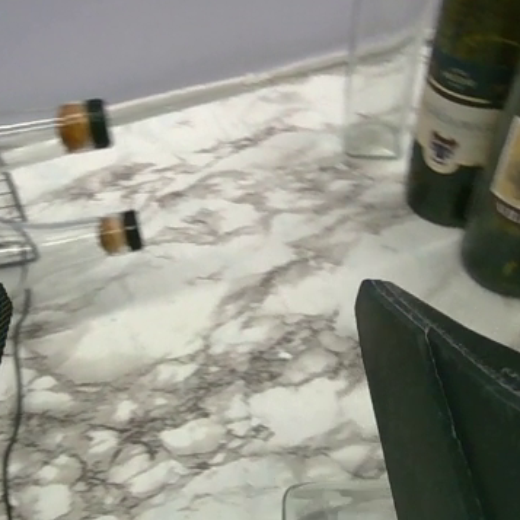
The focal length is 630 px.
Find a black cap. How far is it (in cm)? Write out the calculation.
Location: (95, 112)
Opposite edges: (93, 100), (103, 147)
Size in the image = √((103 - 93)² + (147 - 100)²) = 48 px
Real size ≈ 2.6 cm
Depth = focal length × real size / size in the image = 630 × 2.6 / 48 = 34.1 cm
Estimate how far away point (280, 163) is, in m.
0.574
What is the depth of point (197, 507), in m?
0.360
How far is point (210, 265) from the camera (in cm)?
48.9
